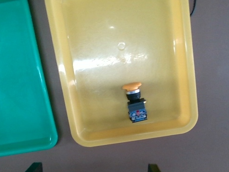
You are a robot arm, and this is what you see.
jaw tips to the yellow tray at x=177, y=60 forward along the tool axis - 217 mm.
the yellow tray at x=177, y=60 lateral side relative to the gripper - Right.
end effector to the orange button at x=134, y=100 axial - 205 mm.
the orange button at x=134, y=100 lateral offset from the jaws - Right: 65 mm.
